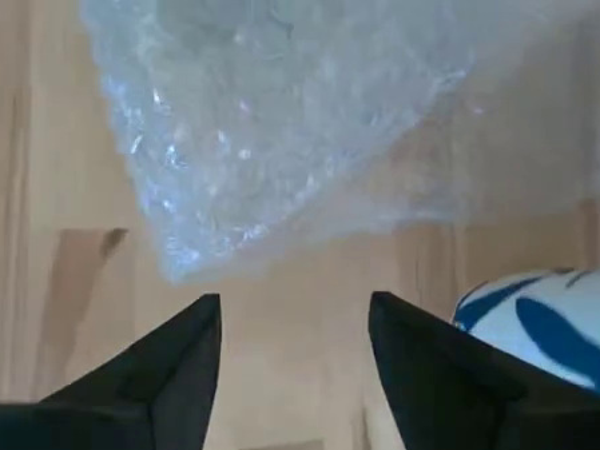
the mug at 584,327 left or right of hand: Right
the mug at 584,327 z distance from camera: 6.3 in
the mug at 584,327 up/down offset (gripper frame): Down: 1.2 in
